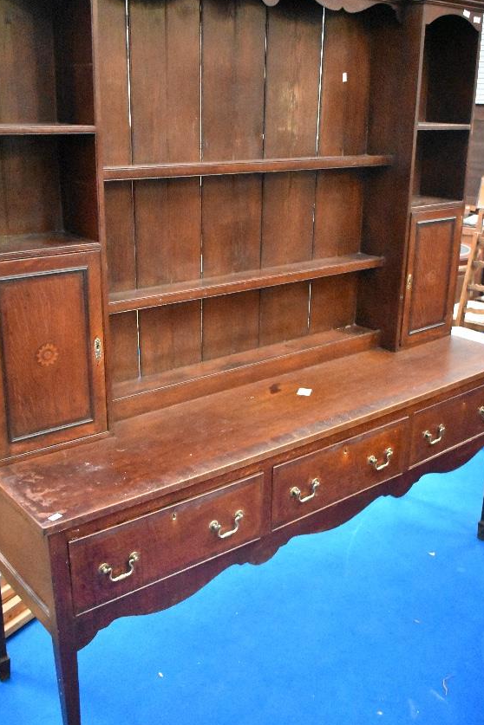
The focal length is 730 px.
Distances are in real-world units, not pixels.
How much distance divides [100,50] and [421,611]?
230 centimetres

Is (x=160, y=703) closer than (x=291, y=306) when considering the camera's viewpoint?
Yes

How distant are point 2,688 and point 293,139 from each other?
2.17 m

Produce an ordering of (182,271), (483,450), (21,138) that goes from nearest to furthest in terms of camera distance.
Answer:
(21,138)
(182,271)
(483,450)

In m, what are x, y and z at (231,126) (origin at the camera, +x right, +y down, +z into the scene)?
(-0.04, -0.82, 2.54)

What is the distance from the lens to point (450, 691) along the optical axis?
8.11ft

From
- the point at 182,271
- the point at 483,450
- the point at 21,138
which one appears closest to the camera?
the point at 21,138

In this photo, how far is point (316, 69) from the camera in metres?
2.71

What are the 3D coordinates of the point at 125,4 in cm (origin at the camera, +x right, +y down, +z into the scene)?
(-35, -106, 217)

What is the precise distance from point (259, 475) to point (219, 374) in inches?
20.0

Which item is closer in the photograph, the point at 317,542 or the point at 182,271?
the point at 182,271

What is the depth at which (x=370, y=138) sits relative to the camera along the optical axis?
295 cm

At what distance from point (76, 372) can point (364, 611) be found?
59.1 inches

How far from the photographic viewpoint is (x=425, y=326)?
10.6 ft

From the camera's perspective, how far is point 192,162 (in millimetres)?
2410

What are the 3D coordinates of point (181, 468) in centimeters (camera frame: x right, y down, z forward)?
(-17, 31, 212)

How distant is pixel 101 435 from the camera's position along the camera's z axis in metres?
2.28

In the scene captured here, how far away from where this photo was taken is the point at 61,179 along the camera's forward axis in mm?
2220

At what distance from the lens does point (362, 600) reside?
290cm

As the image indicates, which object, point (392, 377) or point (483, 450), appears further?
point (483, 450)

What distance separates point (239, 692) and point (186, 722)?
0.21 metres

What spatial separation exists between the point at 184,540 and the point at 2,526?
54 centimetres

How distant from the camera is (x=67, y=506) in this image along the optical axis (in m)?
1.91
